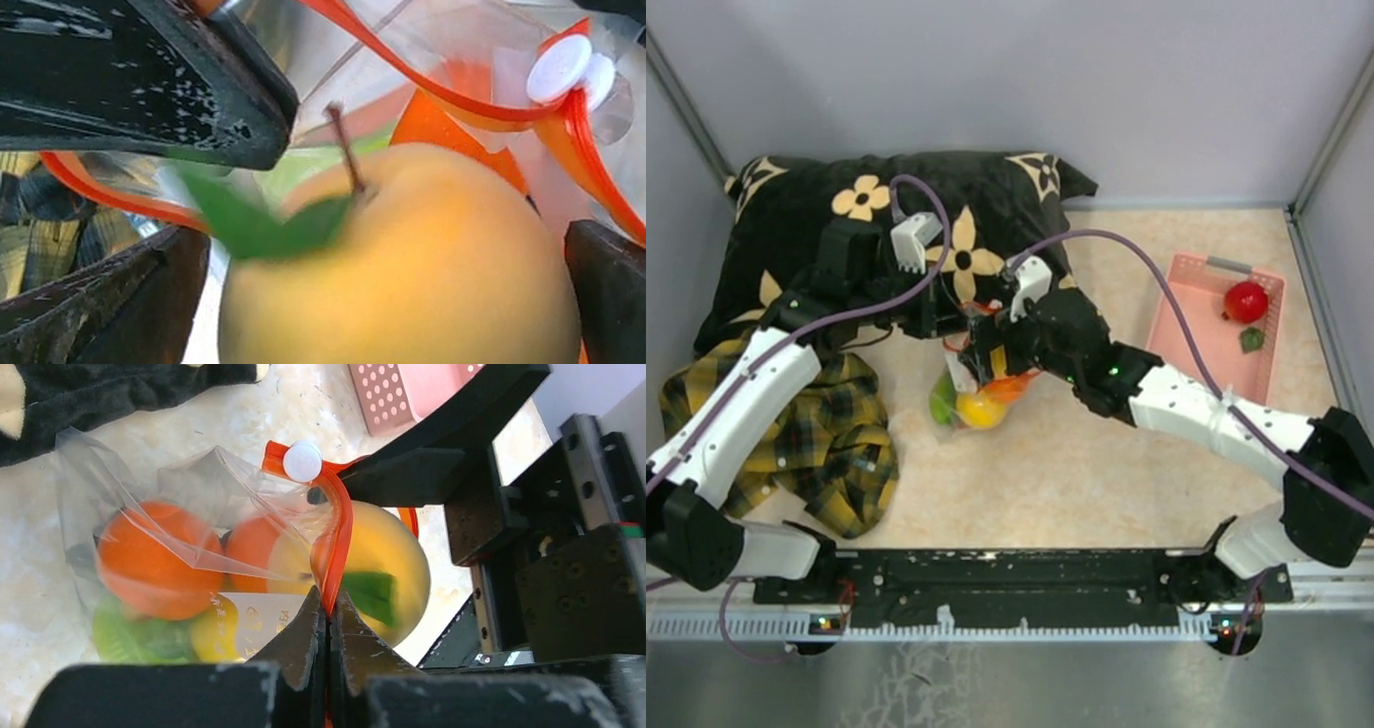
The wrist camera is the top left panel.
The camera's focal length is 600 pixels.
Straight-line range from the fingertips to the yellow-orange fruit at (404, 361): 4.7 centimetres.
